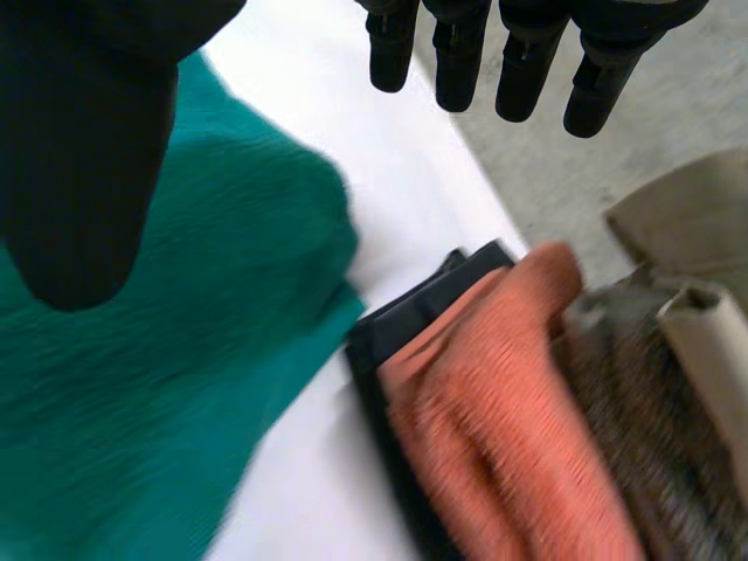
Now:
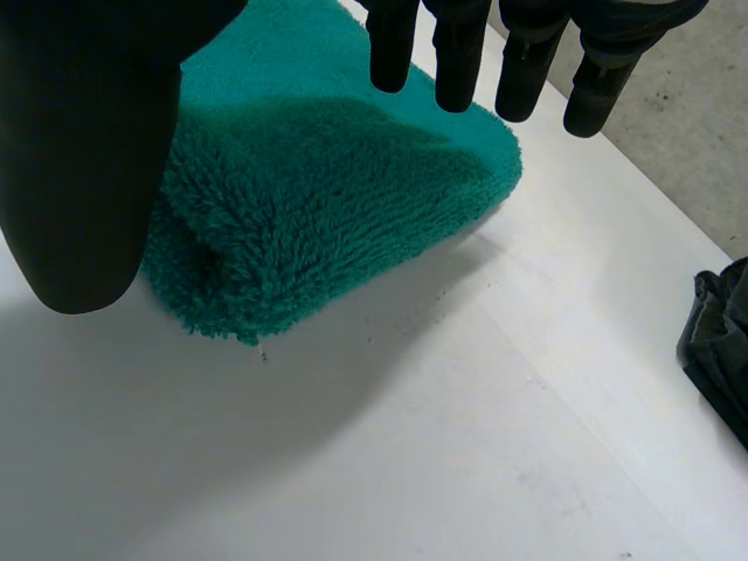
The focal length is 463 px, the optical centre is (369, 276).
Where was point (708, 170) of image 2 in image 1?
[522, 151]
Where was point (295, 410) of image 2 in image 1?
out of view
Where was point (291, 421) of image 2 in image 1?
out of view
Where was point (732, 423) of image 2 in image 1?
[370, 421]
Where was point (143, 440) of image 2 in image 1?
out of view
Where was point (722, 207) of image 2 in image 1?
[528, 192]
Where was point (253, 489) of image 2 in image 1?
out of view
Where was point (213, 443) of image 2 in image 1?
out of view
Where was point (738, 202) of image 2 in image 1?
[541, 190]
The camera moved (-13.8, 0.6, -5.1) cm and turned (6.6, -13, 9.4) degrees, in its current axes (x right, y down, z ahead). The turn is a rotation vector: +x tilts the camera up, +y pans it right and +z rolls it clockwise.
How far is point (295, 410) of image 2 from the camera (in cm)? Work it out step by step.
Match in image 1: out of view, so can't triangulate
Estimated depth ≈ 13.1 cm
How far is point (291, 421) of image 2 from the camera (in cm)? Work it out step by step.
Match in image 1: out of view, so can't triangulate
Estimated depth ≈ 13.0 cm
